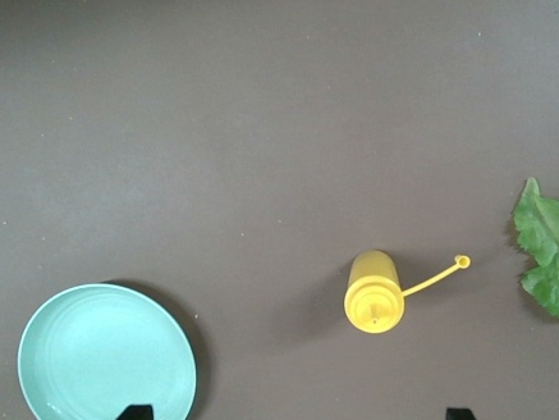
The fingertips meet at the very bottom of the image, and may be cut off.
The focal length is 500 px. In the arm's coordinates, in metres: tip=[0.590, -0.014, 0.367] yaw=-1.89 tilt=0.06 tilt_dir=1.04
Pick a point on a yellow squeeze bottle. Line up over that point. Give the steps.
Yellow squeeze bottle: at (375, 297)
Spot straight below the gripper: (345, 259)
Gap right in the image ≈ 0.028 m
Gap up in the image ≈ -0.009 m
Image right, in the arm's axes = (cos(yaw), sin(yaw)) = (cos(-1.89), sin(-1.89)) = (-0.314, -0.949)
Image up, in the arm's axes = (-sin(yaw), cos(yaw)) = (0.949, -0.314)
Move = gap right · image right + gap up · image up = 0.028 · (-0.314, -0.949) + (-0.009) · (0.949, -0.314) = (-0.017, -0.024) m
Target = tip + move = (0.590, -0.014) + (-0.017, -0.024) = (0.573, -0.038) m
Distance to move = √((-0.017)² + (-0.024)²) = 0.029 m
Lined up to begin with (within 0.02 m)? 0.029 ≥ 0.02, so no
